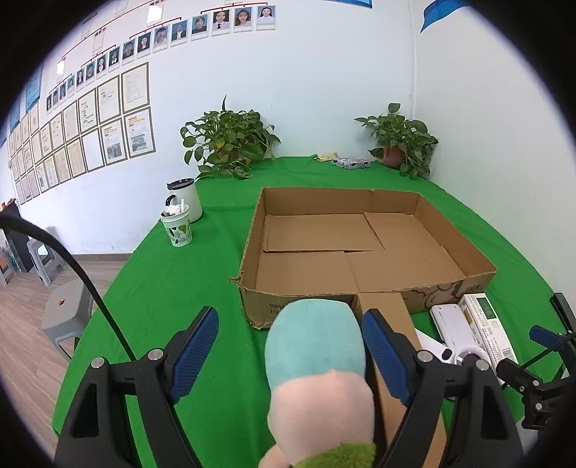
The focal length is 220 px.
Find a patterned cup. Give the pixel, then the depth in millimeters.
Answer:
(177, 226), 441 millimeters

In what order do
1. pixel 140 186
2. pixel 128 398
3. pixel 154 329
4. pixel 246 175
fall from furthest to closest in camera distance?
pixel 140 186 → pixel 246 175 → pixel 154 329 → pixel 128 398

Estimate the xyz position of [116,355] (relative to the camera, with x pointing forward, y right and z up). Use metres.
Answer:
(0.223, -0.256, -0.161)

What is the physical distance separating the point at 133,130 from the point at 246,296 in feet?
5.078

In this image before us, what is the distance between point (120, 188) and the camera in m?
1.280

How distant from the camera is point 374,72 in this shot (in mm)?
894

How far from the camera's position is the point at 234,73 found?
3.086 ft

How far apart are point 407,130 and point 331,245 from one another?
0.925 m

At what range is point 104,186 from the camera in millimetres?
1261

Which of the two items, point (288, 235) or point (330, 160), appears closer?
point (288, 235)

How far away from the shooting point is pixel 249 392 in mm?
214

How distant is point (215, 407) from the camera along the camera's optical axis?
0.625 feet

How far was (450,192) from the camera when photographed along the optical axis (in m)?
0.860

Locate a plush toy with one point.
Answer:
(317, 364)

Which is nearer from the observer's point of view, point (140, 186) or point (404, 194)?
point (404, 194)

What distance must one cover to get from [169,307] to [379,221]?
0.501m

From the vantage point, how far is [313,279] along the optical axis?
14.53 inches

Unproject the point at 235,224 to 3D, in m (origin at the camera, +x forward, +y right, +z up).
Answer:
(0.552, -0.138, 0.058)

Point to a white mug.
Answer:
(187, 200)

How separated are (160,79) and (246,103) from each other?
0.634m
